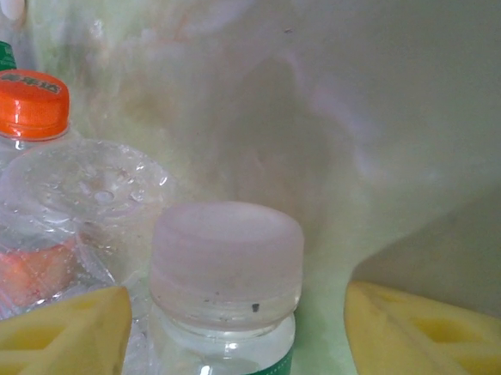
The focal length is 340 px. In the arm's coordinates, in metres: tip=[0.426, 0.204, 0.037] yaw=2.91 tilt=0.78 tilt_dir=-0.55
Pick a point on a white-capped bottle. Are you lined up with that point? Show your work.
White-capped bottle: at (227, 263)
Spot straight below the gripper: (237, 300)
Error right in the picture ≈ 0.009 m, after correcting for the viewing angle (in raw pixels, the point is left of the landing spot)
Error up in the picture ≈ 0.019 m
Picture right, in the arm's axes = (cos(yaw), sin(yaw)) = (cos(2.91), sin(2.91)) = (-0.973, 0.230)
Picture up, in the arm's axes = (-sin(yaw), cos(yaw)) = (-0.230, -0.973)
Move = error right × picture right + error up × picture up = 0.009 × (-0.973, 0.230) + 0.019 × (-0.230, -0.973) = (-0.013, -0.016) m
Target = tip + move = (0.426, 0.204) + (-0.013, -0.016) = (0.413, 0.188) m
Length of the move = √((-0.013)² + (-0.016)²) = 0.021 m
Lined up (within 0.02 m)? 0.021 ≥ 0.02, so no
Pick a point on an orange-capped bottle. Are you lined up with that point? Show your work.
Orange-capped bottle: at (27, 105)
Spot straight below the gripper: (237, 300)
Error right in the picture ≈ -0.089 m
Error up in the picture ≈ 0.055 m
Picture right, in the arm's axes = (cos(yaw), sin(yaw)) = (cos(2.91), sin(2.91)) = (-0.973, 0.230)
Picture up, in the arm's axes = (-sin(yaw), cos(yaw)) = (-0.230, -0.973)
Move = error right × picture right + error up × picture up = -0.089 × (-0.973, 0.230) + 0.055 × (-0.230, -0.973) = (0.074, -0.074) m
Target = tip + move = (0.426, 0.204) + (0.074, -0.074) = (0.500, 0.130) m
Length of the move = √(0.074² + (-0.074)²) = 0.105 m
Lined up (within 0.02 m)? 0.105 ≥ 0.02, so no
